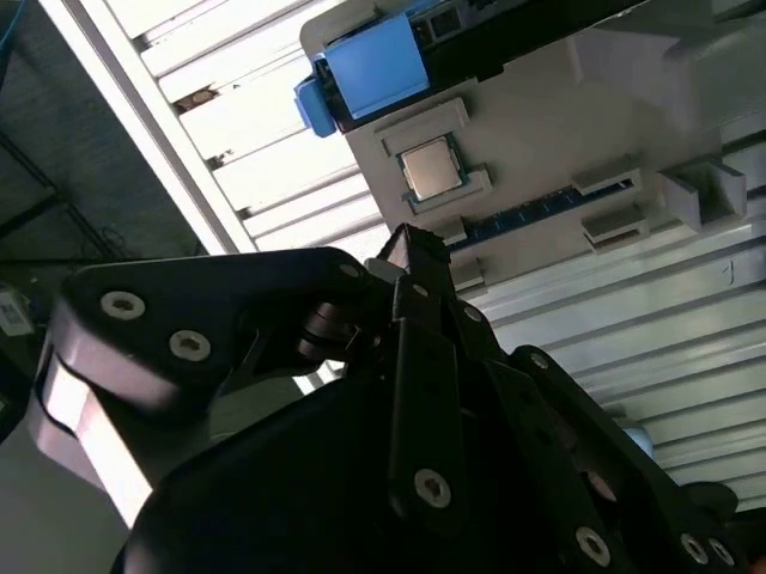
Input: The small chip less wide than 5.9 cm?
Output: Yes
